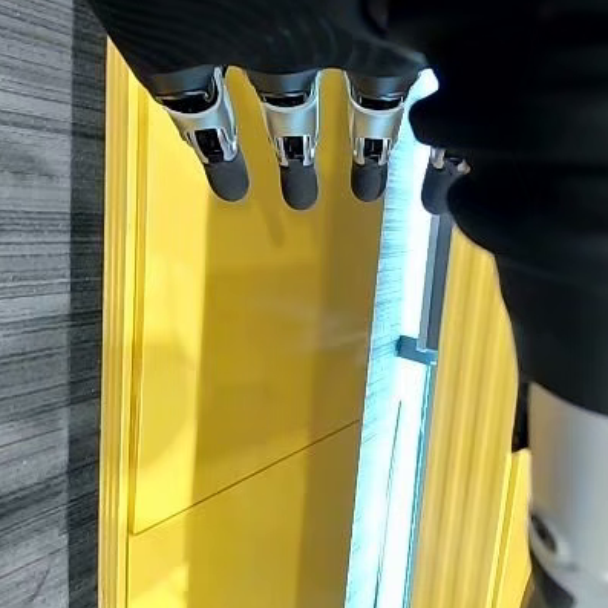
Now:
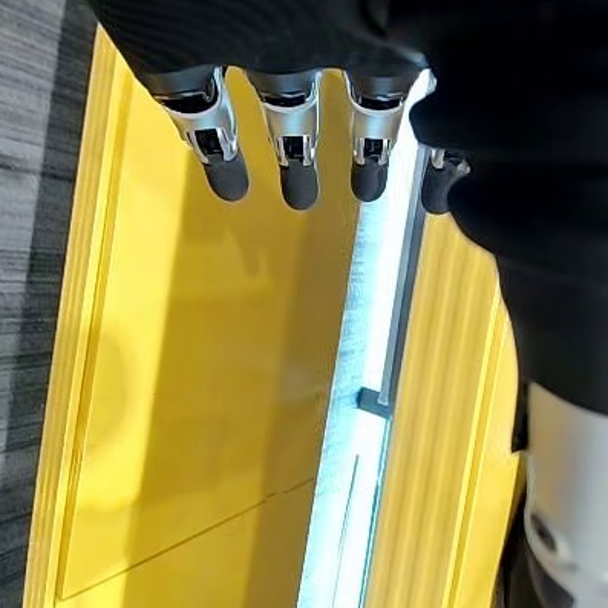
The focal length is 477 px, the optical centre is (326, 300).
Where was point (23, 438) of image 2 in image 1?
[85, 392]
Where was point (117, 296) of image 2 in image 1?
[157, 247]
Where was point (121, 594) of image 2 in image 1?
[188, 530]
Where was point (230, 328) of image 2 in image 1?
[269, 276]
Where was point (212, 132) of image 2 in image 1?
on the gripper
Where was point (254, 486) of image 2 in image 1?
[304, 429]
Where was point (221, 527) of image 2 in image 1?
[275, 468]
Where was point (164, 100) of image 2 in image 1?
on the gripper
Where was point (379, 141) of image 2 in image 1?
on the gripper
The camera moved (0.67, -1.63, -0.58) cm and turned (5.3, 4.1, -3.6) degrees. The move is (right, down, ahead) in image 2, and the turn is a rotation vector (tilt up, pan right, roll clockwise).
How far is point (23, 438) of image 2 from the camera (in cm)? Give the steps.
In image 1: (85, 392)
Lens distortion: small
With the camera's turn undone = (85, 392) rotated by (-5.3, -4.1, 3.6) degrees = (27, 426)
Parallax in y = 426 - 438 = -12 px
Pixels from centre = 426 - 300 = 126 px
Depth = (focal length * move down - pixels from centre * move ahead) / parallax = (477 * (-1.63) - 126 * (-0.58)) / (-12) = (-777.51 - (-73.08)) / (-12) = -704.43 / (-12) = 58.7 cm
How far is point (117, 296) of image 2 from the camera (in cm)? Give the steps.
In image 1: (157, 247)
Lens distortion: small
With the camera's turn undone = (157, 247) rotated by (-5.3, -4.1, 3.6) degrees = (121, 279)
Parallax in y = 279 - 296 = -17 px
Pixels from centre = 279 - 300 = -21 px
Depth = (focal length * move down - pixels from centre * move ahead) / parallax = (477 * (-1.63) - (-21) * (-0.58)) / (-17) = (-777.51 - 12.18) / (-17) = -789.69 / (-17) = 46.5 cm
